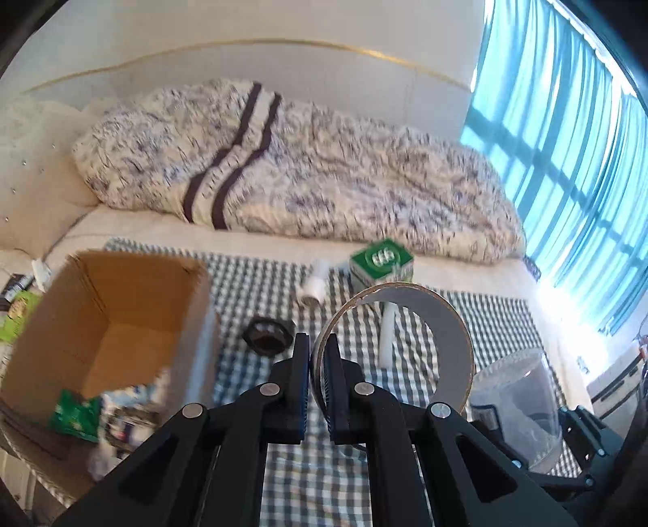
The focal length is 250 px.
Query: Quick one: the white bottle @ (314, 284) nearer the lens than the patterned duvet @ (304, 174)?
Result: yes
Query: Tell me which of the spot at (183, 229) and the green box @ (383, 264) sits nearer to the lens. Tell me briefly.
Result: The green box @ (383, 264), it seems.
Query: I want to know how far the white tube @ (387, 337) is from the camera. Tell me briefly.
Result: Approximately 38.3 cm.
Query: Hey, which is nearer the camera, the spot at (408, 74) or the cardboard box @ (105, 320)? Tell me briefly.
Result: The closer one is the cardboard box @ (105, 320).
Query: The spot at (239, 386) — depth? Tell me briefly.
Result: Estimated at 29.9 cm.
